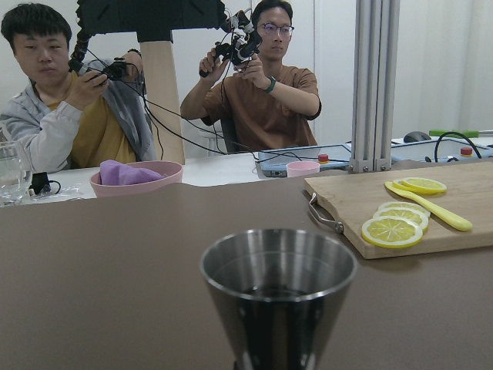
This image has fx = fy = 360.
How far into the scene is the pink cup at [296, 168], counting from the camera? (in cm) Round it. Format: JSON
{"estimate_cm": 82}
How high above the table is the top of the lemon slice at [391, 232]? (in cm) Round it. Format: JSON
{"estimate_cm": 3}
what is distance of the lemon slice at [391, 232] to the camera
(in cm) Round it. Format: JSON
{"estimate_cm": 36}
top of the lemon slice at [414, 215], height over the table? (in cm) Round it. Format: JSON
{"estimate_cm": 3}
